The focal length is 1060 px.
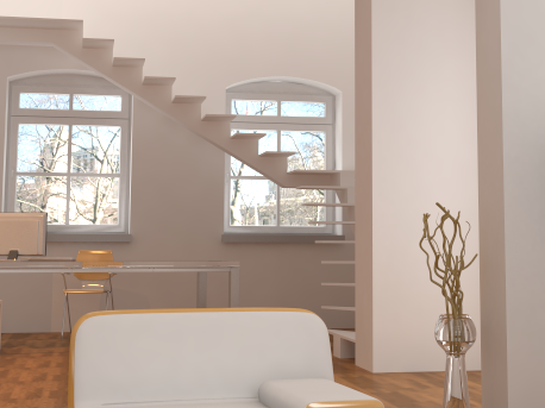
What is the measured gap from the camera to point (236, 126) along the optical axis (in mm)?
11781

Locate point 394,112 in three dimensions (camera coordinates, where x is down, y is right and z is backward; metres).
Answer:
(-0.67, 0.89, -7.66)

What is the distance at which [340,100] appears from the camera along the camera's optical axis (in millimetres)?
11723

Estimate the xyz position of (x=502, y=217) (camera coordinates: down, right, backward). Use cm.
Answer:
(6, 114, -521)

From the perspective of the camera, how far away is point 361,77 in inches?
313

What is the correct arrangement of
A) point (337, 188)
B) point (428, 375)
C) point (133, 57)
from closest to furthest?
point (428, 375), point (337, 188), point (133, 57)

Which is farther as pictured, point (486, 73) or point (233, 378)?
point (486, 73)

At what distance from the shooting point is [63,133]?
1320cm

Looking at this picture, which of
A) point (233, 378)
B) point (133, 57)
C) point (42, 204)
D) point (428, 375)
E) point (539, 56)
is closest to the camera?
point (233, 378)

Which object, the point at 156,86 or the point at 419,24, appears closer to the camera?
the point at 419,24

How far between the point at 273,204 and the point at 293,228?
1807mm

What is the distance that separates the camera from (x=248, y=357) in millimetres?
3779

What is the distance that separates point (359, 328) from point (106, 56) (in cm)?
426

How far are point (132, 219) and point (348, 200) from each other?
96.1 inches

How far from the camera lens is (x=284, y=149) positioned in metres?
13.7

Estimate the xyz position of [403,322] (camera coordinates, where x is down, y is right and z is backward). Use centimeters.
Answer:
(85, 94, -761)

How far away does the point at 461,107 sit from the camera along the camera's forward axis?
775 centimetres

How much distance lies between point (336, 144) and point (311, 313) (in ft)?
26.6

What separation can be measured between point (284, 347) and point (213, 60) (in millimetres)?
7921

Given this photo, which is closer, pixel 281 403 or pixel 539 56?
pixel 281 403

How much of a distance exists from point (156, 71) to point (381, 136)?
4313 mm

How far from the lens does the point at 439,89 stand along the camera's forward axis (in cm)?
772

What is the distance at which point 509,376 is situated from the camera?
516 cm
